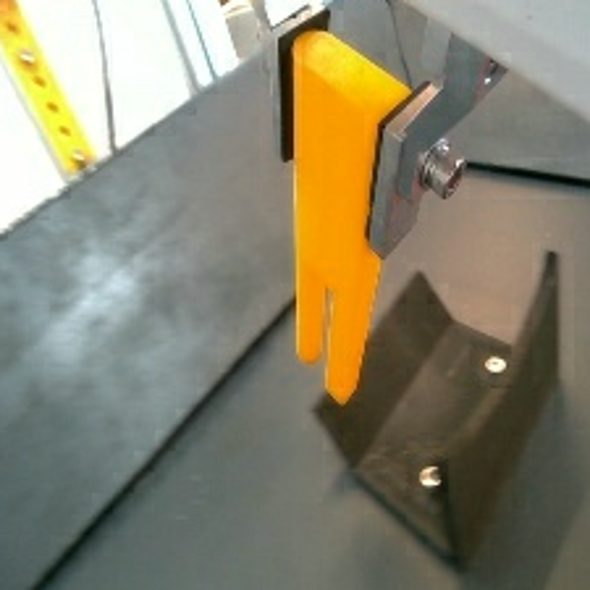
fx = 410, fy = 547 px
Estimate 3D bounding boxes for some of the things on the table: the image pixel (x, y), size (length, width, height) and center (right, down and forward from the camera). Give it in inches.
black metal channel bracket: [441, 413], [4.7, 4.1, 2.7], [3.4, 1.3, 10.1] in

